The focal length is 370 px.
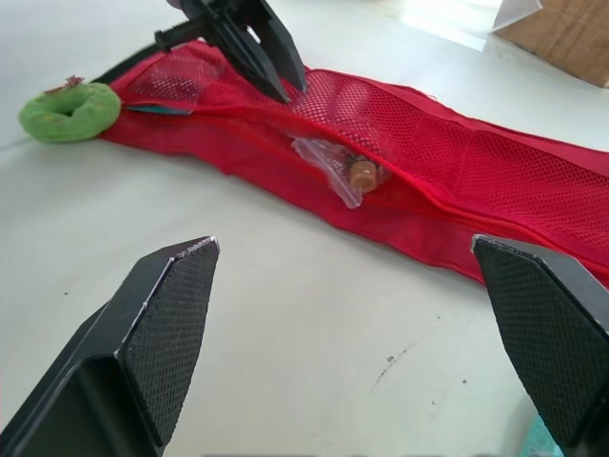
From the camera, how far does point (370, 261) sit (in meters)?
0.225

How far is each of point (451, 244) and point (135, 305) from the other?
195 millimetres

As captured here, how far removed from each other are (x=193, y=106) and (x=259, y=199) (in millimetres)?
94

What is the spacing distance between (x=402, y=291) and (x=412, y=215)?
2.01 inches

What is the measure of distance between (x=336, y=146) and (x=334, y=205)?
0.146 ft

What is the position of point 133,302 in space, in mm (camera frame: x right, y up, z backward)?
(-30, -14, -65)

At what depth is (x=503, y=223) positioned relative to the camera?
220 mm

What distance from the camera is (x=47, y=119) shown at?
0.272 meters

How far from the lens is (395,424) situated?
16.7 centimetres

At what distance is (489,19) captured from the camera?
0.515 m

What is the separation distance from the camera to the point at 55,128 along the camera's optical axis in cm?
27.2

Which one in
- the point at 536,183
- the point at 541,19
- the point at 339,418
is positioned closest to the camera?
the point at 339,418

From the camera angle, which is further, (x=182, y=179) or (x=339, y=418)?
(x=182, y=179)

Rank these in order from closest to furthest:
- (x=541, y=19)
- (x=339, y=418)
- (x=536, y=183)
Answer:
(x=339, y=418)
(x=536, y=183)
(x=541, y=19)

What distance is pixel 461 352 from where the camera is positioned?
0.190 metres

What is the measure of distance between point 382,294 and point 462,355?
52 mm

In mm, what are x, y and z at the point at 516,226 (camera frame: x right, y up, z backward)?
(128, 0, -218)

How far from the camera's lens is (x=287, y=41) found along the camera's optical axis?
27.1 cm

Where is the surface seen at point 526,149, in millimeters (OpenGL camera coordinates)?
(167, 57, -272)

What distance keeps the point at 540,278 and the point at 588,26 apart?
0.474m

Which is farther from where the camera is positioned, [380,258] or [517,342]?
[380,258]

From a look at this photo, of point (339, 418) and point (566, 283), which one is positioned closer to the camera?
point (566, 283)

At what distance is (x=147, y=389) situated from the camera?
2.42 inches
